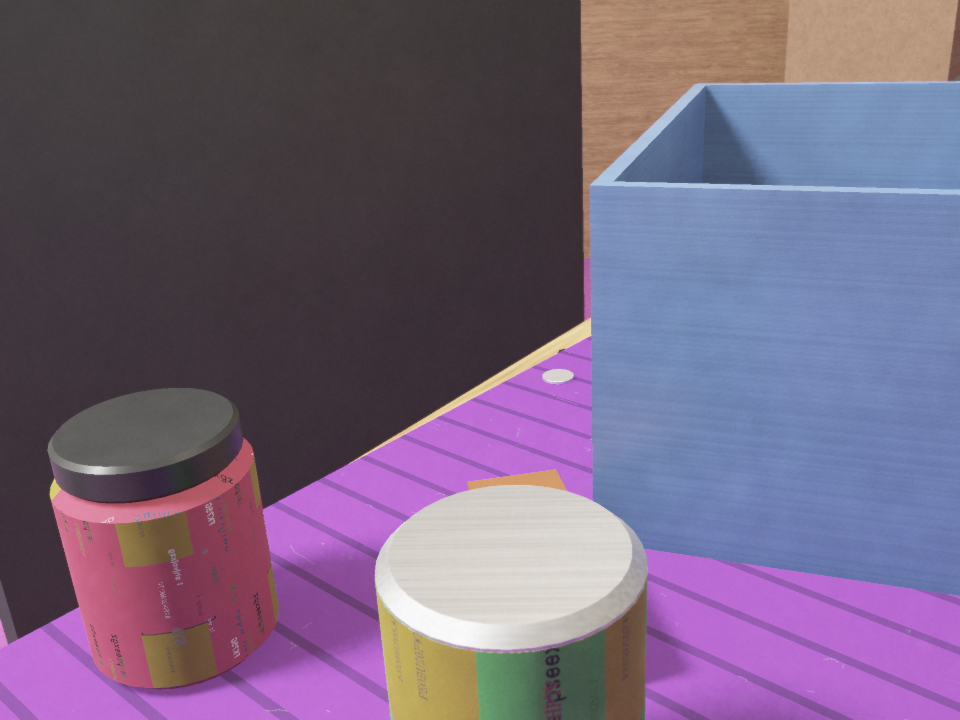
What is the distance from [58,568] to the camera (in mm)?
694

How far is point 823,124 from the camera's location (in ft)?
2.044

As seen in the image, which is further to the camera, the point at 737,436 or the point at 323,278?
the point at 323,278

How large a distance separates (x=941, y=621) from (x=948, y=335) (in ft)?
0.388

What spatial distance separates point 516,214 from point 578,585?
2.815ft

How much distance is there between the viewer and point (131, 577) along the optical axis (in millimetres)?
350

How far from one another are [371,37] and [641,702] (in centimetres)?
70.3

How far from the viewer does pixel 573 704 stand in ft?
0.785

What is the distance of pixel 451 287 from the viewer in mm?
1004

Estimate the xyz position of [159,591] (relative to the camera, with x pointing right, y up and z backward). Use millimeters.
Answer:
(-118, -85, -353)

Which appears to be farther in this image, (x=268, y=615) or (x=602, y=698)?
(x=268, y=615)

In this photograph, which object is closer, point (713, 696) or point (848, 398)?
point (713, 696)

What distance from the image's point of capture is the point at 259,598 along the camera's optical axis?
385 millimetres

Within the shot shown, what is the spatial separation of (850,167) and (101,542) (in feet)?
1.668

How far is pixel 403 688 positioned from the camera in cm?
25.2

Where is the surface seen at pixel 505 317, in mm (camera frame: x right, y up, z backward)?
(29, 48, -1096)

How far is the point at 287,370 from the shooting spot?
2.750 ft
